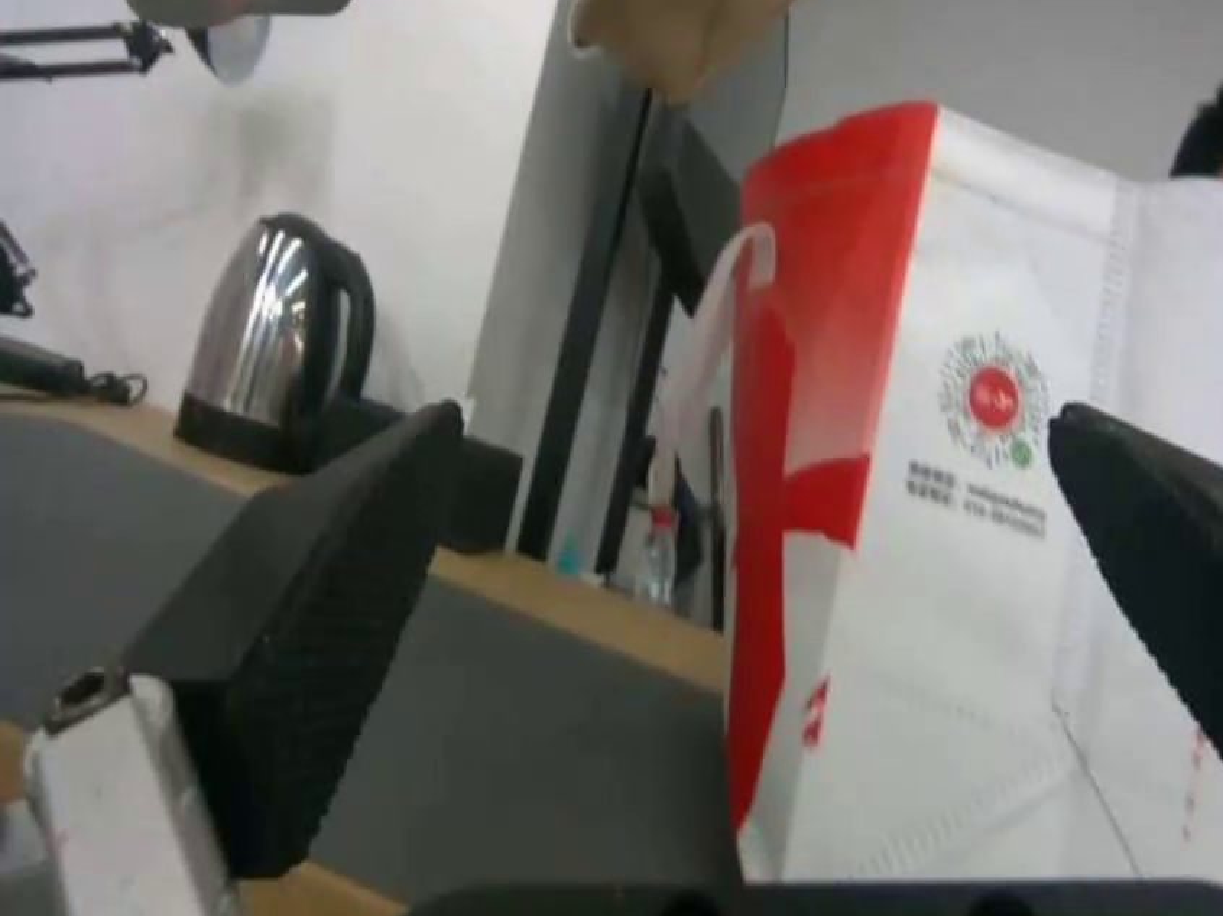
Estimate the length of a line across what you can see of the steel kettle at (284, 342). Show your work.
Real size ≈ 19.5 cm
Edges: (205, 321), (368, 366)
Size in pixels = √((368 - 205)² + (366 - 321)²) = 169 px
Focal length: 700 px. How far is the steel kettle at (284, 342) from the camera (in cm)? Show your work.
Depth = focal length · real size / size in pixels = 700 · 19.5 / 169 = 80.8 cm
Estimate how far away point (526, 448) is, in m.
1.172
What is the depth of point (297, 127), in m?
0.972
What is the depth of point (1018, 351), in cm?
30.5
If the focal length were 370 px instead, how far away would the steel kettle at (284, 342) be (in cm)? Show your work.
Depth = focal length · real size / size in pixels = 370 · 19.5 / 169 = 42.7 cm
